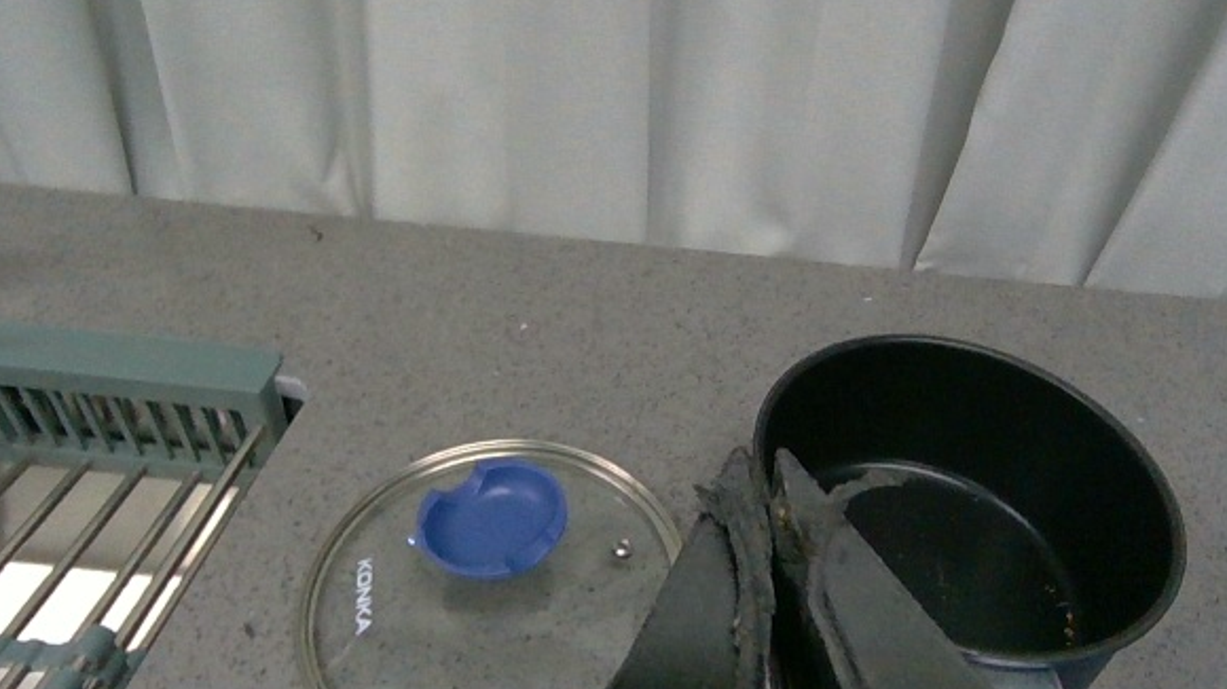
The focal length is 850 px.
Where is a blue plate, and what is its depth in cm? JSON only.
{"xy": [487, 529], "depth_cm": 35.0}
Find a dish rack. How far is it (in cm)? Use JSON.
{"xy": [134, 440], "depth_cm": 51.3}
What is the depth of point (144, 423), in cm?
51.6
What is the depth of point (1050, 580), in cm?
39.7
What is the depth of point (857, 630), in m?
0.070
